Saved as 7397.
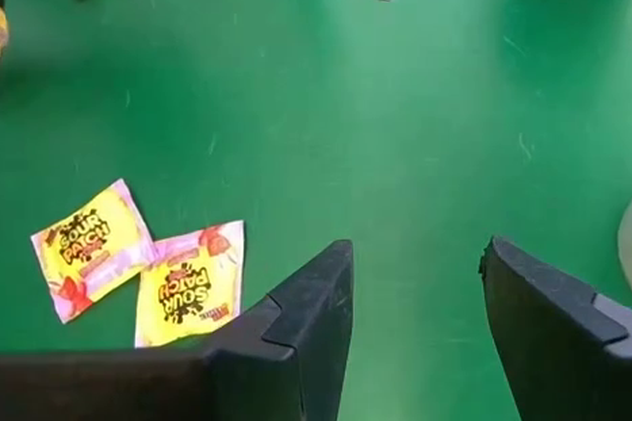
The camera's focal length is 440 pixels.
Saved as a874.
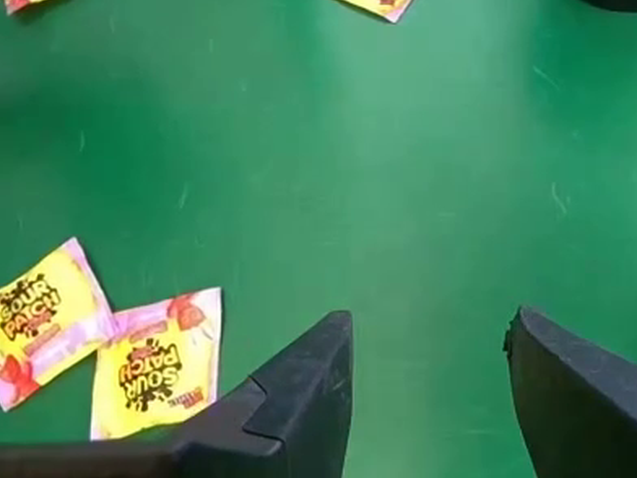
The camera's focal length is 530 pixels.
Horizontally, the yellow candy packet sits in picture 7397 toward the left.
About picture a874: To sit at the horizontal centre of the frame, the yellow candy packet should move right.
